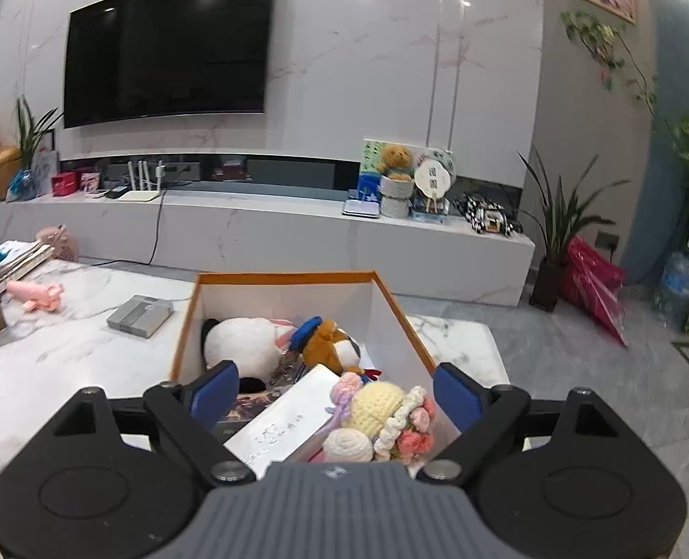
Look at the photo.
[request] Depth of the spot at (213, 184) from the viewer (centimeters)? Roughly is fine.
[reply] 164 centimeters
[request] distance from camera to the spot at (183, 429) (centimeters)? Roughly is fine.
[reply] 7 centimeters
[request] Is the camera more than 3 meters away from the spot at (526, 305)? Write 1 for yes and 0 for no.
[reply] 0
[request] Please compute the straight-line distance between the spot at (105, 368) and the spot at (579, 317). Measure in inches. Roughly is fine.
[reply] 70 inches
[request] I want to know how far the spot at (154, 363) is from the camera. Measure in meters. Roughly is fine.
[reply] 0.42 meters
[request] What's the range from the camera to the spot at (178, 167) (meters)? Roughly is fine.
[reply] 1.60 meters
